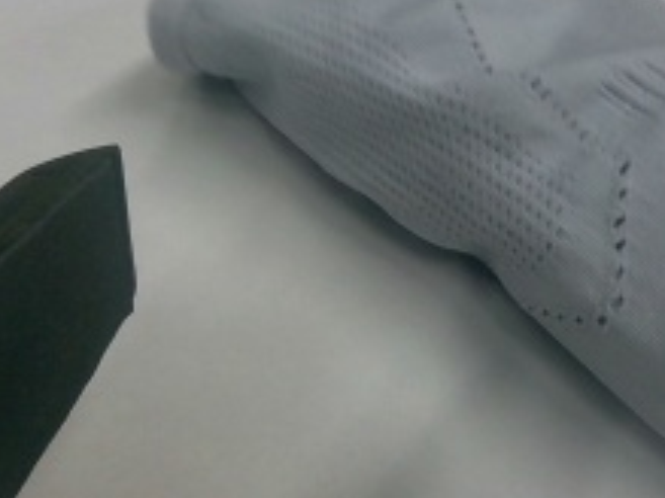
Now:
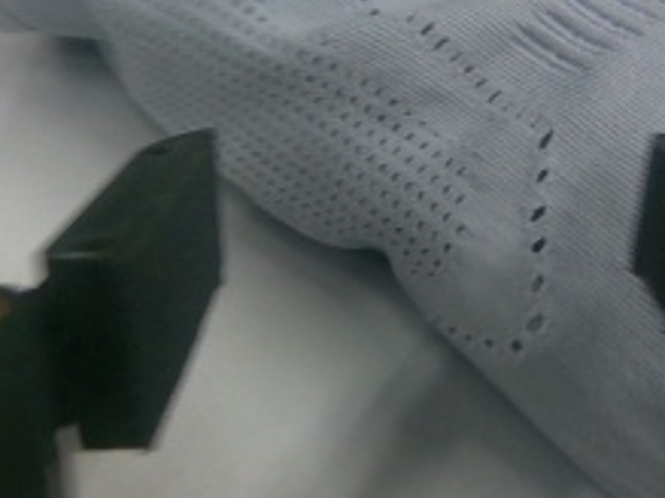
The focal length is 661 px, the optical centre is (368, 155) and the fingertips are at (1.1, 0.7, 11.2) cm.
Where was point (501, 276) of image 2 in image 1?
[591, 268]
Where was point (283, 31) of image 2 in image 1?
[424, 81]
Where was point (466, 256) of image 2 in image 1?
[563, 252]
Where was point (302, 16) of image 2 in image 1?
[436, 70]
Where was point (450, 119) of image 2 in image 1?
[551, 151]
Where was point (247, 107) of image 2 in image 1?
[388, 138]
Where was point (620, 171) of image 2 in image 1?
out of view
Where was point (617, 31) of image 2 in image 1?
out of view
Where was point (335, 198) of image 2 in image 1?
[457, 209]
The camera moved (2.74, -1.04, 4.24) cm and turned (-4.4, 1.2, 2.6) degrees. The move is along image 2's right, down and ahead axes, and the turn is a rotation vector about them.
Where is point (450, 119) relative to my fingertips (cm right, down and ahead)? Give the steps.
In image 1: (551, 151)
Lens distortion: small
With the camera's turn undone = (551, 151) rotated by (4.4, -1.2, -2.6) degrees = (535, 92)
Shift in x = 535 - 450 = 85 px
Pixels from centre = 535 - 368 = 167 px
Depth = (focal length × move right - pixels from centre × move ahead) / shift = (661 × 2.74 - 167 × 4.24) / 85 = (1811.14 - 708.08) / 85 = 1103.06 / 85 = 13.0 cm
Right of the camera = (x - centre x) × depth / focal length = (450 - 368) × 13.0 / 661 = 1.6 cm
Down from the camera = (y - centre y) × depth / focal length = (119 - 155) × 13.0 / 661 = -0.7 cm
Offset = (right, down, depth) - fingertips = (1.6, -0.7, 13.0) - (1.1, 0.7, 11.2) = (0.5, -1.4, 1.8) cm
If I closed now, would that point be between the fingertips? no
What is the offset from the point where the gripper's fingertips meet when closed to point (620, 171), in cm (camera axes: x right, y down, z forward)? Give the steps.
In image 1: out of view, so can't triangulate
Estimated depth ≈ 11.7 cm
Right of the camera = (x - centre x) × depth / focal length = (620 - 368) × 11.7 / 661 = 4.5 cm
Down from the camera = (y - centre y) × depth / focal length = (171 - 155) × 11.7 / 661 = 0.3 cm
Offset = (right, down, depth) - fingertips = (4.5, 0.3, 11.7) - (1.1, 0.7, 11.2) = (3.4, -0.4, 0.5) cm
If I closed now, would that point be between the fingertips? maybe
